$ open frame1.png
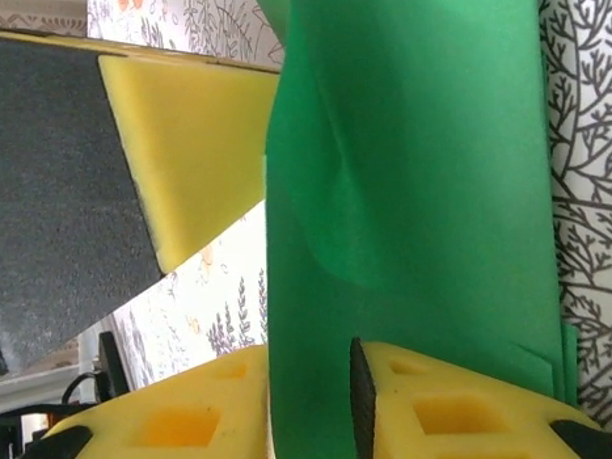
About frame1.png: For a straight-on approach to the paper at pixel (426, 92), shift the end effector 0.018 m right and 0.048 m up.
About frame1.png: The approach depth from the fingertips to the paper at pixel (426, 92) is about 0.012 m.
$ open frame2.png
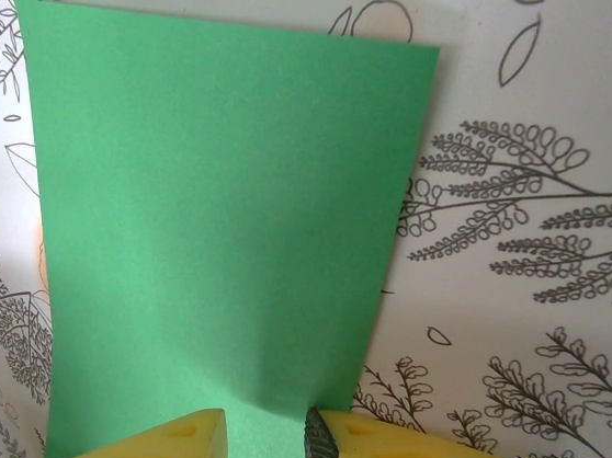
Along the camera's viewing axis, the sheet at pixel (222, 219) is 0.086 m out.
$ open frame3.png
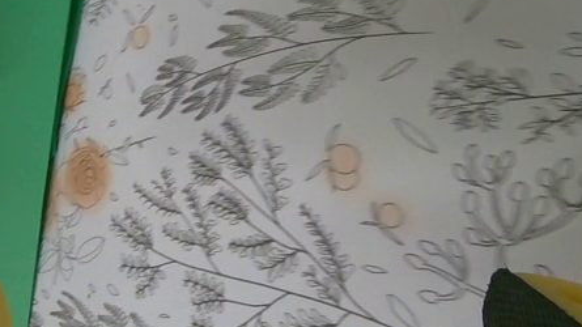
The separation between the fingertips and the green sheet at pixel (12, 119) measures 0.190 m.
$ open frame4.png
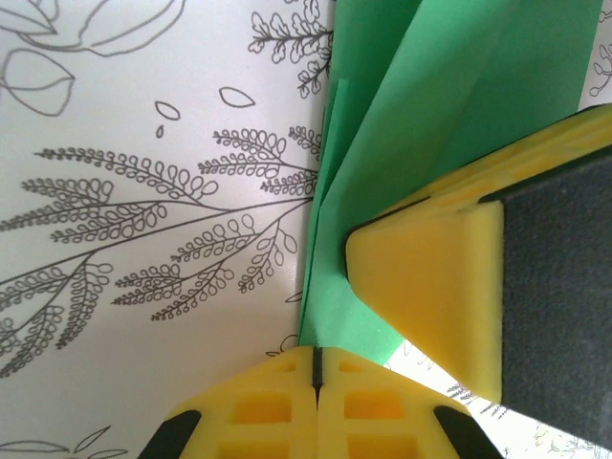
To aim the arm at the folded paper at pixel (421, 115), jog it 0.024 m right and 0.058 m up.
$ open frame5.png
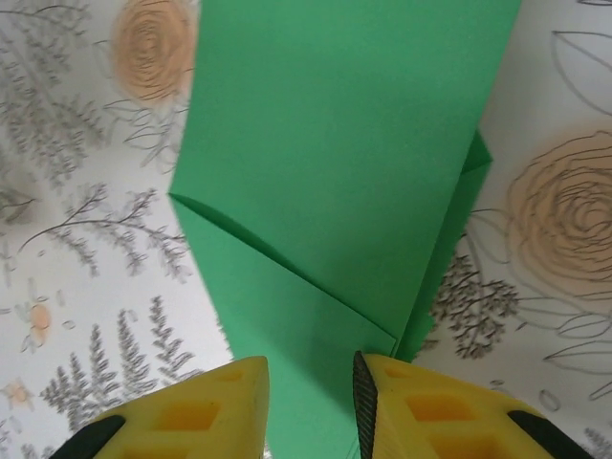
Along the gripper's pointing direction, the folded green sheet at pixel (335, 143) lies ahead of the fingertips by 0.028 m.
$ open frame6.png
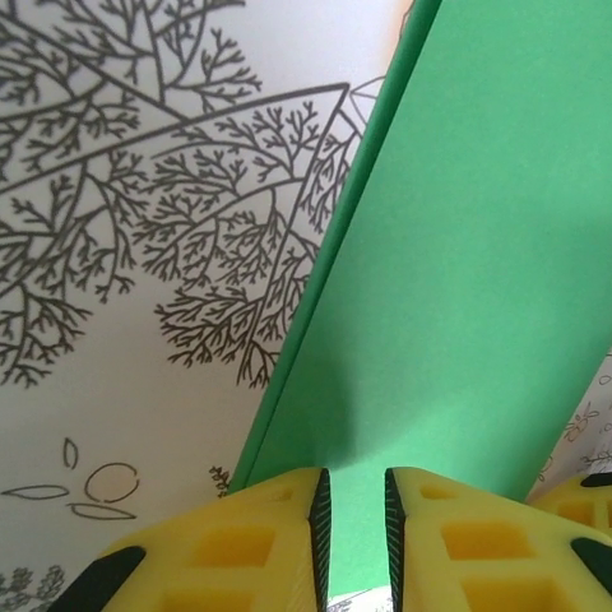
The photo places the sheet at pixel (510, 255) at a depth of 0.102 m.
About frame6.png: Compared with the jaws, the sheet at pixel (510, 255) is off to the right.
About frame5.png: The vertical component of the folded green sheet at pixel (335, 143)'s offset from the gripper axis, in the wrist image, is 0.051 m up.
